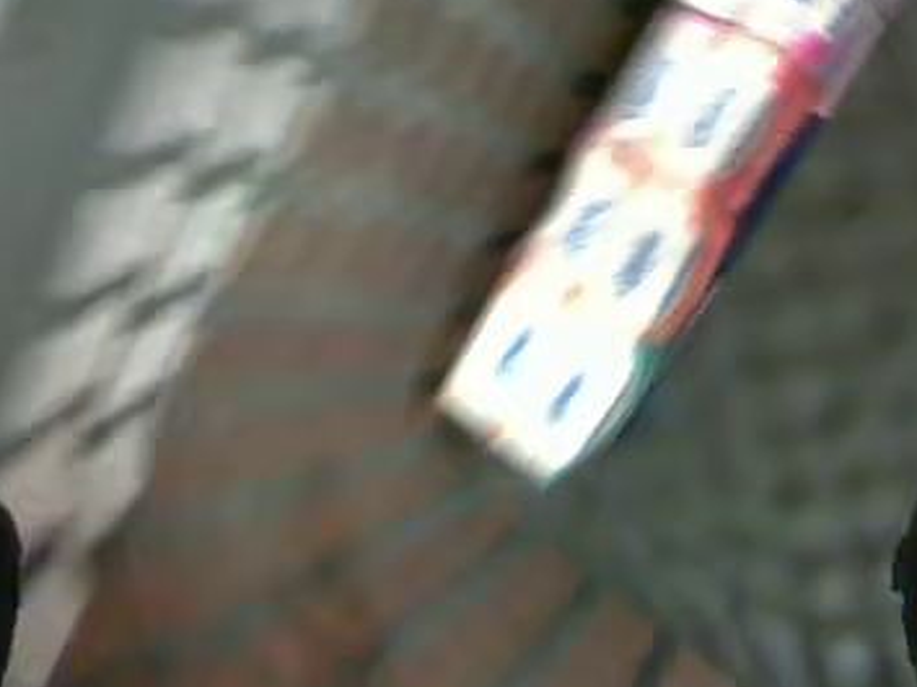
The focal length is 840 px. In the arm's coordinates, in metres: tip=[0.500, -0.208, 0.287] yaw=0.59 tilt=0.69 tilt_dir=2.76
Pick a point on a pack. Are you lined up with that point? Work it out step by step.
Pack: pixel (695, 141)
Going straight down, the gripper lands at: (771, 390)
Gap right in the image ≈ -0.013 m
Gap up in the image ≈ 0.086 m
Image right, in the arm's axes = (cos(yaw), sin(yaw)) = (cos(0.59), sin(0.59)) = (0.831, 0.556)
Image up, in the arm's axes = (-sin(yaw), cos(yaw)) = (-0.556, 0.831)
Move = gap right * image right + gap up * image up = -0.013 * (0.831, 0.556) + 0.086 * (-0.556, 0.831) = (-0.059, 0.064) m
Goal = tip + move = (0.500, -0.208) + (-0.059, 0.064) = (0.441, -0.144) m
Length of the move = sqrt((-0.059)^2 + 0.064^2) = 0.087 m
Lined up (within 0.02 m)? 0.087 >= 0.02, so no
